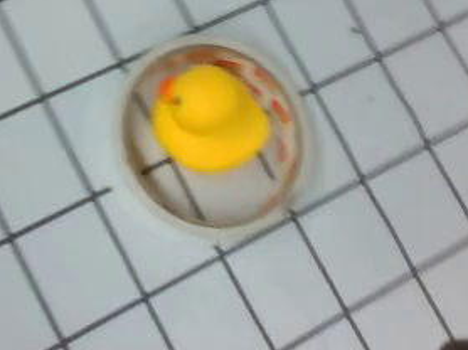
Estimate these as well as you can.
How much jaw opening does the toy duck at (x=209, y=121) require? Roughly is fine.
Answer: 44 millimeters
